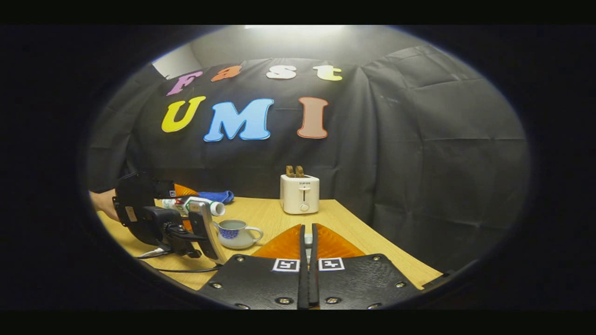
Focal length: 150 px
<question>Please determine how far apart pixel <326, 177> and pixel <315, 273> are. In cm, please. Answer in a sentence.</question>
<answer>distance from pixel <326, 177> to pixel <315, 273> is roughly 69.5cm</answer>
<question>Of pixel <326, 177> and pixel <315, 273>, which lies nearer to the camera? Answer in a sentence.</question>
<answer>Between pixel <326, 177> and pixel <315, 273>, the one that comes first in depth is pixel <315, 273>.</answer>
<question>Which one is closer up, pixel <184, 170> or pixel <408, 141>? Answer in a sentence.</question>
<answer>Checking pixel <184, 170> against pixel <408, 141>, the one with less depth is pixel <408, 141>.</answer>
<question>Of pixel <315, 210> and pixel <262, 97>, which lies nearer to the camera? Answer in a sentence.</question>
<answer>Between pixel <262, 97> and pixel <315, 210>, the nearer to the camera turns out to be pixel <315, 210>.</answer>
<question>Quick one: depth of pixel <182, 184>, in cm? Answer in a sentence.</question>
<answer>Along the camera's viewing axis, pixel <182, 184> is 65.1cm out.</answer>
